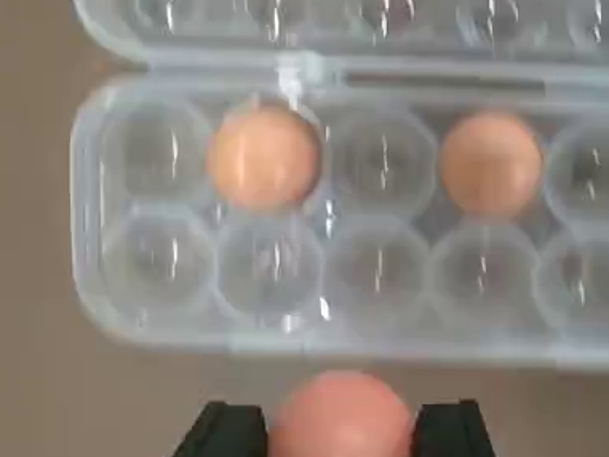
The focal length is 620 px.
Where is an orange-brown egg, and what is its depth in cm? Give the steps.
Pixel: (266, 152)
Edge pixels: (206, 158), (318, 158)
Size in the image = 318 - 206 = 112 px
Actual size ≈ 4.6 cm
Distance from the camera = focal length * actual size / size in the image = 620 * 4.6 / 112 = 25.5 cm
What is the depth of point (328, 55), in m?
0.261
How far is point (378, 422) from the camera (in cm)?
12.7
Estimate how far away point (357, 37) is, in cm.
26.2
